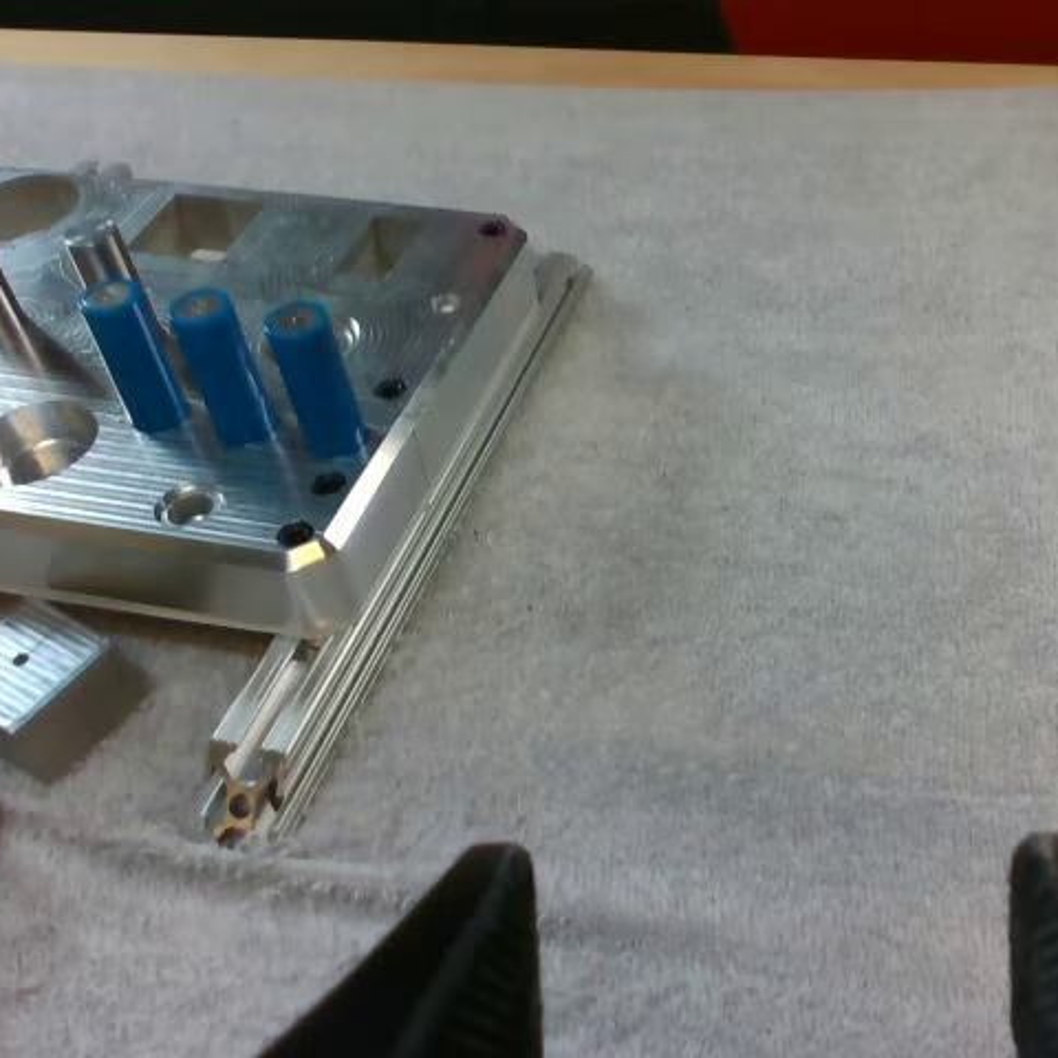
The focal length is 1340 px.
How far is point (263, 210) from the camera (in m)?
0.518
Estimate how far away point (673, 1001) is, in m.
0.344
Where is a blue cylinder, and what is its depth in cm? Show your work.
Position in the image: (115, 307)
Edges: (103, 282), (170, 428)
Size in pixels = sqrt((170 - 103)^2 + (428 - 282)^2) = 161 px
Real size ≈ 5.0 cm
Depth = focal length * real size / size in pixels = 1340 * 5.0 / 161 = 41.6 cm
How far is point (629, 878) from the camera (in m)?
0.370
